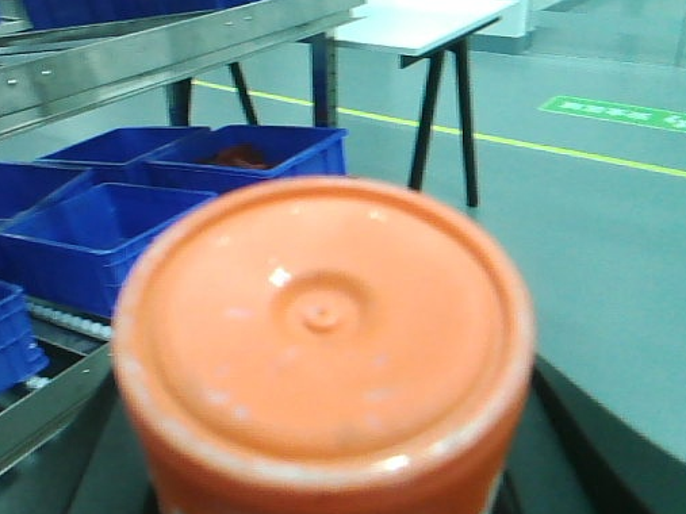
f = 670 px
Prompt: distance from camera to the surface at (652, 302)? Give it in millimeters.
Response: The surface at (652, 302) appears at a camera distance of 1842 millimeters.

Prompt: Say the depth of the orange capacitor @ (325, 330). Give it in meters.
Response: The camera is separated from the orange capacitor @ (325, 330) by 0.079 meters.

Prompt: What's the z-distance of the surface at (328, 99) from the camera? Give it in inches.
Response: The camera sees the surface at (328, 99) at a depth of 69.9 inches.

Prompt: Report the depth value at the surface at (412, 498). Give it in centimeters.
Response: The surface at (412, 498) has a depth from the camera of 7.1 centimeters.

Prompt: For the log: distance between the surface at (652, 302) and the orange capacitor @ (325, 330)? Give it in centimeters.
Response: The orange capacitor @ (325, 330) lies at a distance from the surface at (652, 302) of about 195.0 centimeters.

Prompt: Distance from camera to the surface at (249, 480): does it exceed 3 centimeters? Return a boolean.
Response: True

